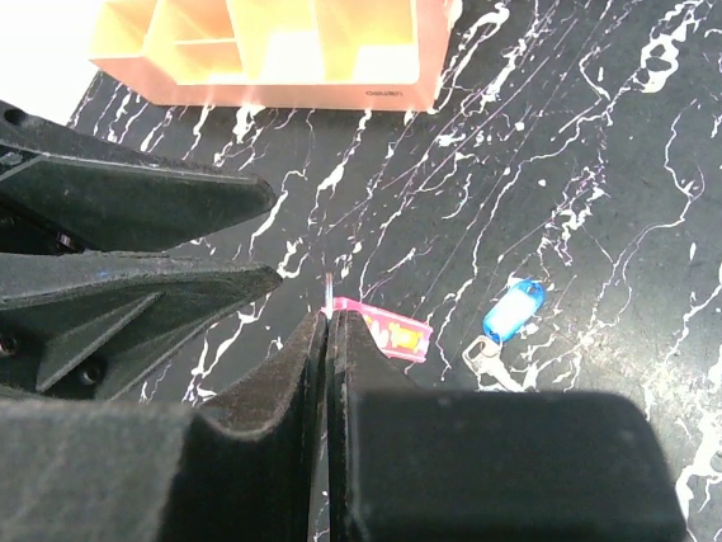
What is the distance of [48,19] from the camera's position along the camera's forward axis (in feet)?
1.83

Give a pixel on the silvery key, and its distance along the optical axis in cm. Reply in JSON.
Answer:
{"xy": [490, 362], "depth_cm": 34.1}

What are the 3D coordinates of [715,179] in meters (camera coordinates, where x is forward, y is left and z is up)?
(0.310, -0.222, 0.057)

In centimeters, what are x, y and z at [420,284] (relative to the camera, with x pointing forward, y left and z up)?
(37.3, -4.4, -1.0)

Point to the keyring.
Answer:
[382, 330]

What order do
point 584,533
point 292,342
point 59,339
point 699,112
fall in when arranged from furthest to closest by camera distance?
point 699,112 → point 59,339 → point 292,342 → point 584,533

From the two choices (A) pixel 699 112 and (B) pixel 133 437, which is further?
(A) pixel 699 112

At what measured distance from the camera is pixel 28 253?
0.17 meters

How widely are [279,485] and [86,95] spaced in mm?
671

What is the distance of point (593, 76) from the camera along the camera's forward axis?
355mm

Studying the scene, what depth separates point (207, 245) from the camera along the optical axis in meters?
0.47

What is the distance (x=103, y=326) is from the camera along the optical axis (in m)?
0.15

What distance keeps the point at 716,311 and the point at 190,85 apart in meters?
0.46

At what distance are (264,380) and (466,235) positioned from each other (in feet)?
0.97

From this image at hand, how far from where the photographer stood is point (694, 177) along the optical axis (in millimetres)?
315

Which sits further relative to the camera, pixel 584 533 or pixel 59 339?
pixel 59 339

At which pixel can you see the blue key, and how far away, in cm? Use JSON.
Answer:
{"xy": [513, 310], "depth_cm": 33.8}

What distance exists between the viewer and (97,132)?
0.57 metres

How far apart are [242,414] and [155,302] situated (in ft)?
0.29

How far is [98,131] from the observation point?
0.57 meters
